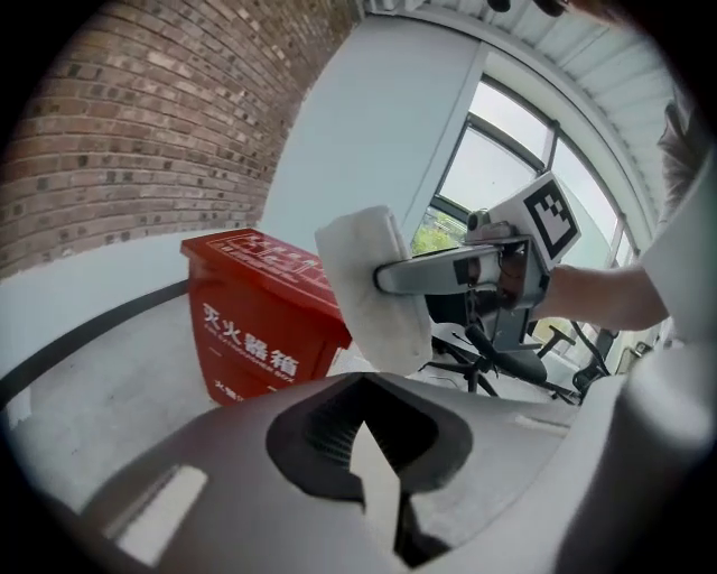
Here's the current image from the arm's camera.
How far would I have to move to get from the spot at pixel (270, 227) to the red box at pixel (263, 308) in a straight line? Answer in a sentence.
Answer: The straight-line distance between the spot at pixel (270, 227) and the red box at pixel (263, 308) is 1.280m.
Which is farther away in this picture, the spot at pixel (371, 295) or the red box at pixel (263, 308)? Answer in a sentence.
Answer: Of the spot at pixel (371, 295) and the red box at pixel (263, 308), the one with the larger depth is the red box at pixel (263, 308).
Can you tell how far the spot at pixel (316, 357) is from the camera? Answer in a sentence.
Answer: The distance from the camera to the spot at pixel (316, 357) is 0.240m.
